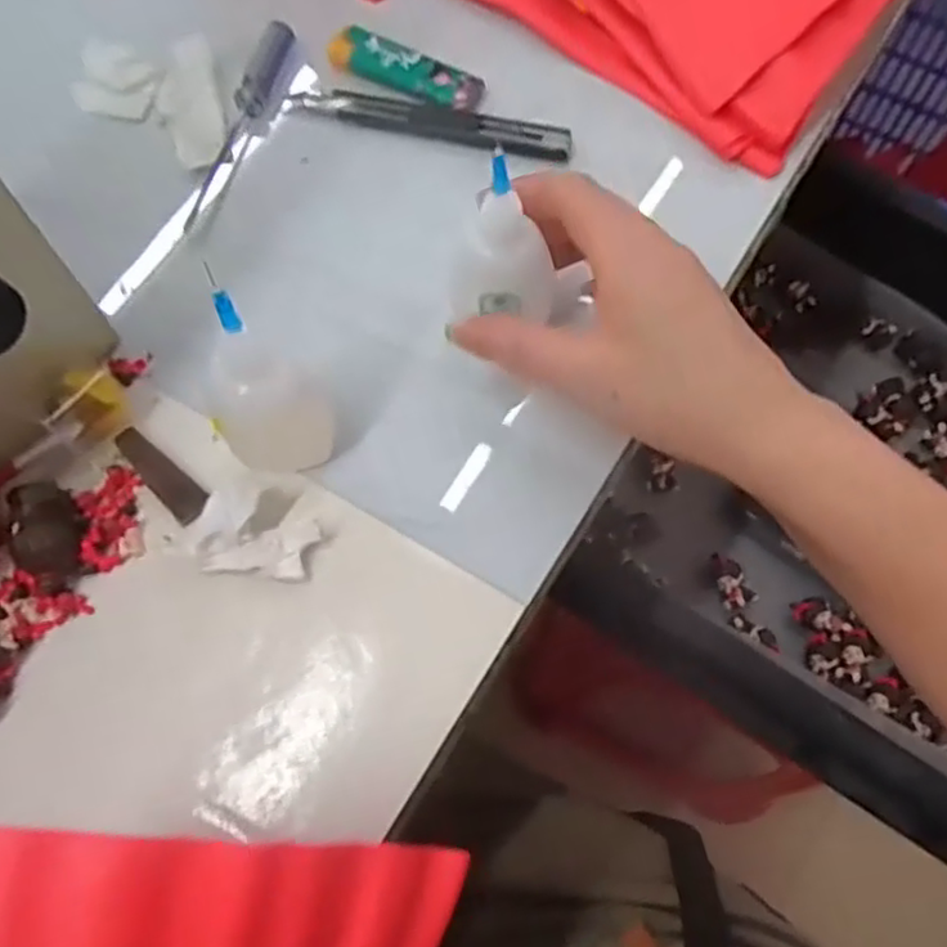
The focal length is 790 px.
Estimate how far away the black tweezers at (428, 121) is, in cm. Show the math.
Edges: (286, 96), (573, 148)
Real size across the line of sight: about 14.4 cm
Apparent size = sqrt((573 - 286)^2 + (148 - 96)^2) = 292 px
Distance from the camera = focal length * real size / apparent size = 790 * 14.4 / 292 = 39.0 cm
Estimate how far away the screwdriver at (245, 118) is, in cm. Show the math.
Edges: (280, 20), (193, 231)
Real size across the line of sight: about 11.2 cm
Apparent size = sqrt((280 - 193)^2 + (231 - 20)^2) = 228 px
Distance from the camera = focal length * real size / apparent size = 790 * 11.2 / 228 = 38.8 cm
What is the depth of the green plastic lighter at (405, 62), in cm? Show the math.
Edges: (331, 41), (481, 101)
Real size across the line of sight: about 8.1 cm
Apparent size = sqrt((481 - 331)^2 + (101 - 41)^2) = 162 px
Distance from the camera = focal length * real size / apparent size = 790 * 8.1 / 162 = 39.5 cm
